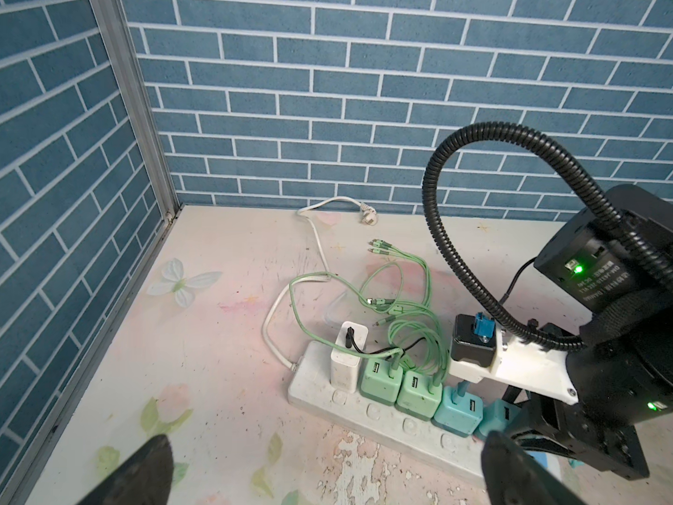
Is the white block charger located at 349,361 further left than the gripper is? Write 1 for yes and 0 for no.
0
How far forward must the end effector still travel before its fingertips draw level with the white block charger located at 349,361? [centimeters]
20.4
